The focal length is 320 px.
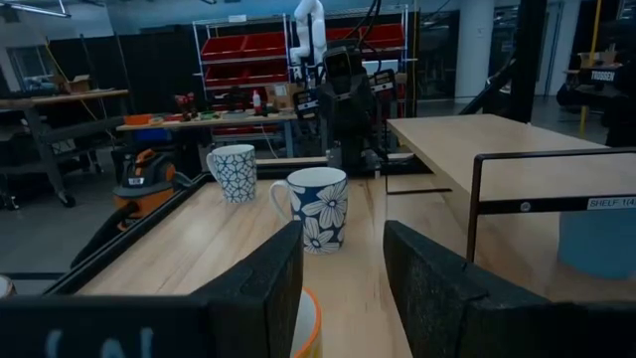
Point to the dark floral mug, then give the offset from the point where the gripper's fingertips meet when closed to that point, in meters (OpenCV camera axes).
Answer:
(318,207), offset (-0.013, 0.013, 0.311)

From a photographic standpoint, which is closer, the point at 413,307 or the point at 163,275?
the point at 413,307

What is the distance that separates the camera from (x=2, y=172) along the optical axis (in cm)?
303.4

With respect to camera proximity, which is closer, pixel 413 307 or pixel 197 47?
pixel 413 307

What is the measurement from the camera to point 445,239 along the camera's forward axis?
0.473 metres

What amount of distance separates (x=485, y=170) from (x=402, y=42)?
12.400 feet

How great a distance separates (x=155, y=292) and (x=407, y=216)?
395 mm

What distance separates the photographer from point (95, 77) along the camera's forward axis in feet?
12.190

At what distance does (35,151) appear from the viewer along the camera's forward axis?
319.8 centimetres

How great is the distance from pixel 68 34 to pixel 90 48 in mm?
596

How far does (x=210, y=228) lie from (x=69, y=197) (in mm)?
3472

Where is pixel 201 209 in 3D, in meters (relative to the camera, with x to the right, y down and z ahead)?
(-0.237, 0.053, 0.637)

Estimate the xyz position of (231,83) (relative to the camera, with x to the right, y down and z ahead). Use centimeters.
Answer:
(-102.2, -113.7, 366.8)

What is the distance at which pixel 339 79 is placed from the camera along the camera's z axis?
22.85 inches

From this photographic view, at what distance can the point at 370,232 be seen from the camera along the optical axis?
0.510 m

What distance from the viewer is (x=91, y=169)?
3.892 metres

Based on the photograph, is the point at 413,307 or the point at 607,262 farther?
the point at 607,262

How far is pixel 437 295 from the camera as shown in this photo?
70 millimetres
